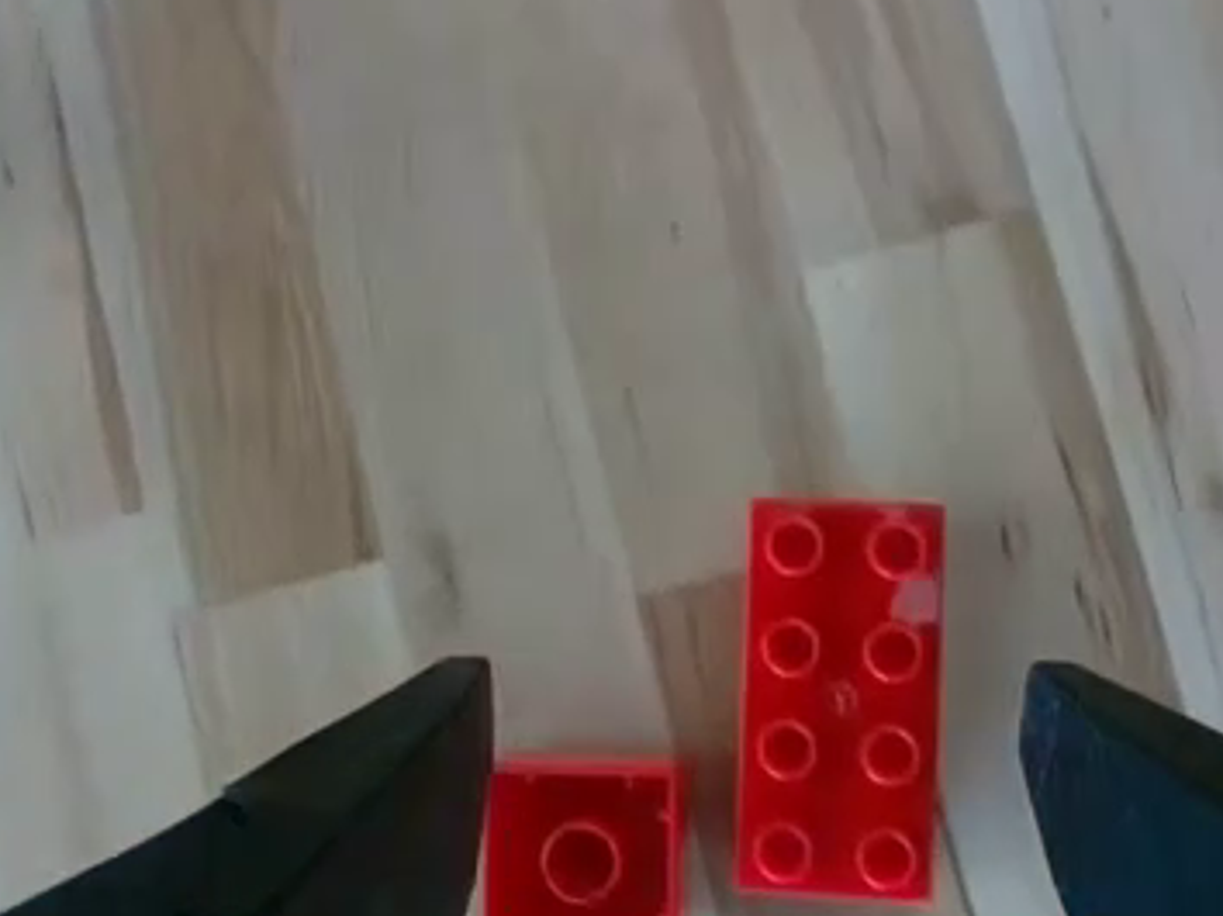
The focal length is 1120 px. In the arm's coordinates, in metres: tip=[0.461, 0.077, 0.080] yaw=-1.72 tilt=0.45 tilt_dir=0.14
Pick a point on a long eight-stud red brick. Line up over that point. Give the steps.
Long eight-stud red brick: at (841, 696)
Going straight down, the gripper lands at: (802, 680)
Gap right in the picture ≈ 0.005 m
Gap up in the picture ≈ -0.002 m
Picture right, in the arm's axes = (cos(yaw), sin(yaw)) = (cos(-1.72), sin(-1.72)) = (-0.149, -0.989)
Picture up, in the arm's axes = (-sin(yaw), cos(yaw)) = (0.989, -0.149)
Move = gap right × picture right + gap up × picture up = 0.005 × (-0.149, -0.989) + (-0.002) × (0.989, -0.149) = (-0.003, -0.005) m
Target = tip + move = (0.461, 0.077) + (-0.003, -0.005) = (0.458, 0.072) m
Length of the move = √((-0.003)² + (-0.005)²) = 0.006 m
Lined up already (within 0.02 m)? 0.006 < 0.02, so yes
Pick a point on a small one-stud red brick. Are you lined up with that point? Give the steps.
Small one-stud red brick: at (585, 865)
Going straight down, the gripper lands at: (802, 680)
Gap right in the picture ≈ -0.035 m
Gap up in the picture ≈ -0.030 m
Picture right, in the arm's axes = (cos(yaw), sin(yaw)) = (cos(-1.72), sin(-1.72)) = (-0.149, -0.989)
Picture up, in the arm's axes = (-sin(yaw), cos(yaw)) = (0.989, -0.149)
Move = gap right × picture right + gap up × picture up = -0.035 × (-0.149, -0.989) + (-0.030) × (0.989, -0.149) = (-0.024, 0.039) m
Target = tip + move = (0.461, 0.077) + (-0.024, 0.039) = (0.437, 0.116) m
Length of the move = √((-0.024)² + 0.039²) = 0.046 m
Lined up (within 0.02 m)? 0.046 ≥ 0.02, so no
